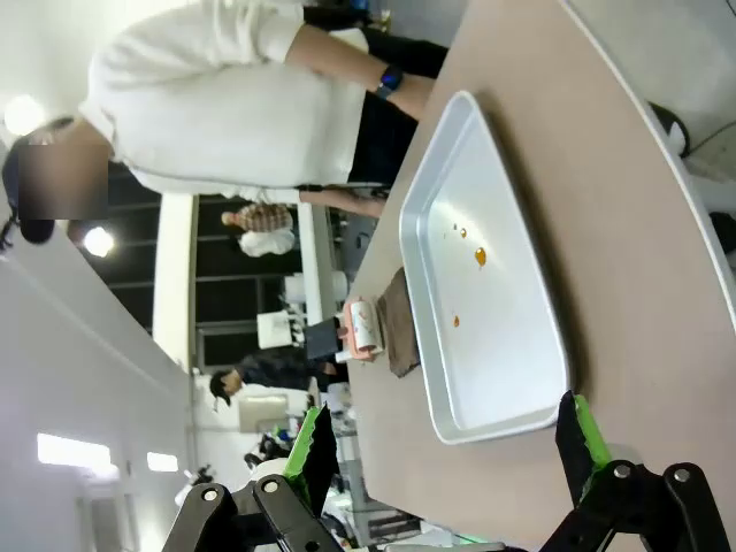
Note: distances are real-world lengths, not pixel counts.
the spot at <184, 321> to the spot at <66, 516> dist: 4.15 m
lens-to-spot at <451, 230> distance: 0.52 m
the spot at <184, 321> camera distance: 5.86 m
distance to the spot at <55, 70> minus distance to the spot at <458, 120>: 2.58 m
the spot at <589, 330> depth from viewpoint: 0.29 m
camera depth of the spot at <259, 426>: 5.81 m
